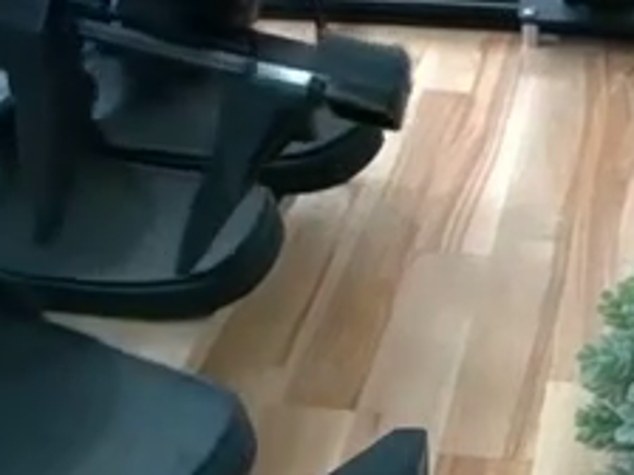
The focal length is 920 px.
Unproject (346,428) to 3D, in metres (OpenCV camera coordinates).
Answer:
(0.015, 0.092, 0.442)

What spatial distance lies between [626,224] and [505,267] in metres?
0.080

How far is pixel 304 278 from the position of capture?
1.745ft

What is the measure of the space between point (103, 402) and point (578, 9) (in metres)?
0.489

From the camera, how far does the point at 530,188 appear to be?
22.09 inches

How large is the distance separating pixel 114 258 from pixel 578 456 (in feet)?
0.753

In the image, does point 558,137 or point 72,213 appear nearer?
point 72,213

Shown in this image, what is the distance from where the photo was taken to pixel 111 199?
482 mm

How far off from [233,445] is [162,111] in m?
0.261

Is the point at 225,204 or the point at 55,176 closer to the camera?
the point at 225,204

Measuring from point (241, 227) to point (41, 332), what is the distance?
3.89 inches

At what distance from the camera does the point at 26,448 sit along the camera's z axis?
341mm

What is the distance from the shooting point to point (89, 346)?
0.380 m

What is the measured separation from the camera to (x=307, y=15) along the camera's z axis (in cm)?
77.1

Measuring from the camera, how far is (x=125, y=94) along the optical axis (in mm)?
551

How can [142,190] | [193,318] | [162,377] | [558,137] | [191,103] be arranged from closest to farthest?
[162,377] < [193,318] < [142,190] < [191,103] < [558,137]

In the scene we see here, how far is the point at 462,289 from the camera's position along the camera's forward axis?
1.644ft

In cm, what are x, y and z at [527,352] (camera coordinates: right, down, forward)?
(10.7, 5.8, 45.7)

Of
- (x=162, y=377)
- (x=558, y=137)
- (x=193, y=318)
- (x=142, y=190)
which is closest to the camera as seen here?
(x=162, y=377)

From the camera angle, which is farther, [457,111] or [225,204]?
[457,111]

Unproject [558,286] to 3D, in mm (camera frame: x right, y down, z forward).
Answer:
(132, 27, 490)

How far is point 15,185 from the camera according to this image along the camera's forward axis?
0.495 meters

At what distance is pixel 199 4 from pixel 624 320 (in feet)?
0.652
